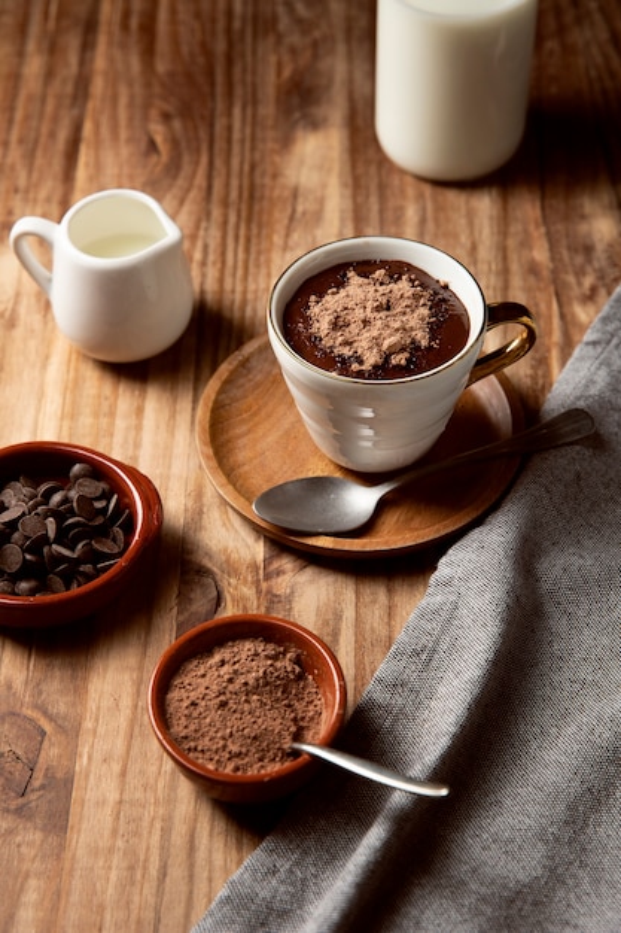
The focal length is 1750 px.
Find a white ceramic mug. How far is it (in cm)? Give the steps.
Location: (398, 401)
Edges: (306, 425), (481, 294)
Size in pixels = √((481 − 306)² + (425 − 294)²) = 219 px
True size ≈ 8.9 cm
Depth = focal length × true size ÷ size in pixels = 1750 × 8.9 ÷ 219 = 71.1 cm
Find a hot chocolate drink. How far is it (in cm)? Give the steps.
Location: (376, 321)
Edges: (283, 316), (468, 324)
Size in pixels = √((468 − 283)² + (324 − 316)²) = 185 px
True size ≈ 7.5 cm
Depth = focal length × true size ÷ size in pixels = 1750 × 7.5 ÷ 185 = 70.9 cm
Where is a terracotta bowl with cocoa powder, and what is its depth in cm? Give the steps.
Location: (246, 705)
Edges: (158, 739), (340, 666)
Size in pixels = √((340 − 158)² + (739 − 666)²) = 196 px
True size ≈ 7.3 cm
Depth = focal length × true size ÷ size in pixels = 1750 × 7.3 ÷ 196 = 65.2 cm
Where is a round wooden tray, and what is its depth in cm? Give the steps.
Location: (286, 450)
Edges: (197, 429), (507, 486)
Size in pixels = √((507 − 197)² + (486 − 429)²) = 315 px
True size ≈ 13.6 cm
Depth = focal length × true size ÷ size in pixels = 1750 × 13.6 ÷ 315 = 75.6 cm
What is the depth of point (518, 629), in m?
0.683
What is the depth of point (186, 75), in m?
0.961
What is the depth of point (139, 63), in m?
0.970
